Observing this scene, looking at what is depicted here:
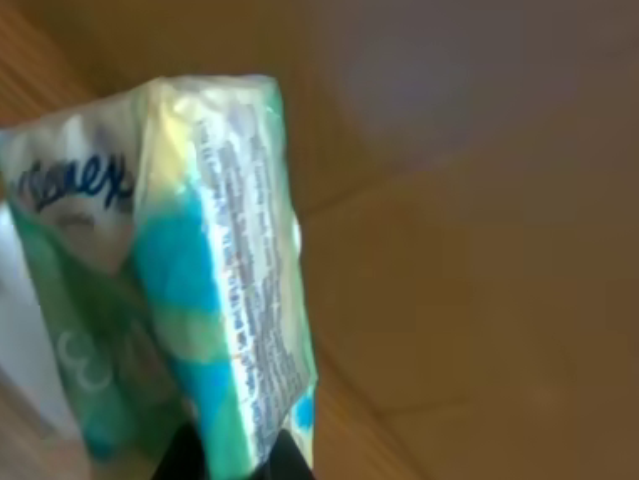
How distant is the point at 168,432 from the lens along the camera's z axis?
0.288 feet

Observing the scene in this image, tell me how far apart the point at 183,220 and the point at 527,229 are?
0.227 meters

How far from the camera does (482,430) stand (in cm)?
34.2

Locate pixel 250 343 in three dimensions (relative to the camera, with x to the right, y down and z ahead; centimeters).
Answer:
(-1.0, 1.5, 7.9)

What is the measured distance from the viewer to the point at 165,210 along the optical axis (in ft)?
0.221

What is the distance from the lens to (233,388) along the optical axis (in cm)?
7.4

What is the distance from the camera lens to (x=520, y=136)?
0.798 feet

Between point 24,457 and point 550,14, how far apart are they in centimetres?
26.7

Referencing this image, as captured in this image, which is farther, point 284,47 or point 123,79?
point 123,79

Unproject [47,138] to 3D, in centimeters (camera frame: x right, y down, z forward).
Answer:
(-3.8, -1.4, 7.3)

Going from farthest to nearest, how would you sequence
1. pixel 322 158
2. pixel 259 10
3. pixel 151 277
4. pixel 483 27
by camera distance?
1. pixel 322 158
2. pixel 259 10
3. pixel 483 27
4. pixel 151 277

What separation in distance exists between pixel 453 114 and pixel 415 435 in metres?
0.214

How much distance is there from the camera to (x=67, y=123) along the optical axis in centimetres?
7.1

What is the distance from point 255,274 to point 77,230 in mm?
27

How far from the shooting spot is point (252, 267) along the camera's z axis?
0.269 ft

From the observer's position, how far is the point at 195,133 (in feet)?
0.226

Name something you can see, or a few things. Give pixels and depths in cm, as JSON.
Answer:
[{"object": "tissue pack", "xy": [165, 224], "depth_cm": 6.8}]

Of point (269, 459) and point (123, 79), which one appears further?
point (123, 79)
